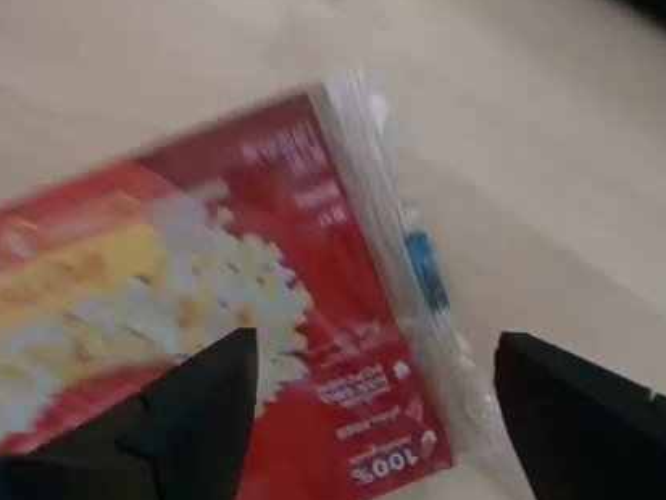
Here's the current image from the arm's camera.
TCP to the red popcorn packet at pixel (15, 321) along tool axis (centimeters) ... 1.5
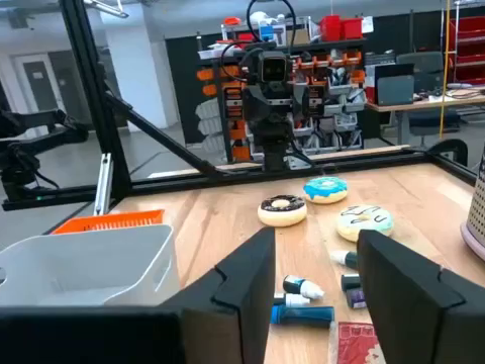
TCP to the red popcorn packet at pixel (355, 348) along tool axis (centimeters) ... 10.8
